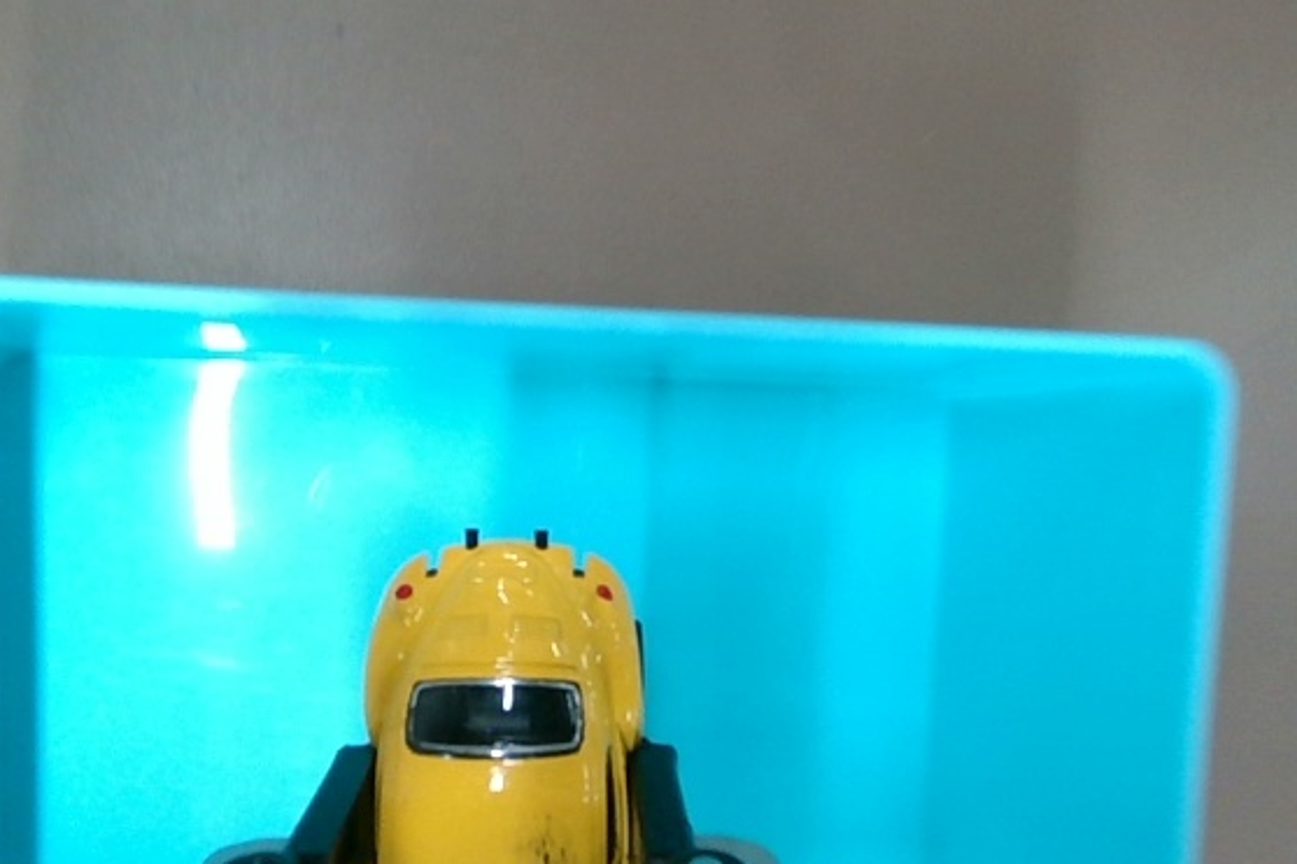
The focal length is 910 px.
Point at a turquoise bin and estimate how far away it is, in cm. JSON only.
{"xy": [115, 518], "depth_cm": 25.9}
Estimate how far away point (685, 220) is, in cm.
27.8
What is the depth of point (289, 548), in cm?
26.7
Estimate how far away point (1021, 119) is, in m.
0.294
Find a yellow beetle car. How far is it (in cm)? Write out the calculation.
Pixel: (501, 669)
Edges: (378, 767), (625, 767)
Span in the image = 625 - 378 = 247 px
Real span ~ 3.7 cm
Distance = focal length * real span / span in the image = 910 * 3.7 / 247 = 13.6 cm
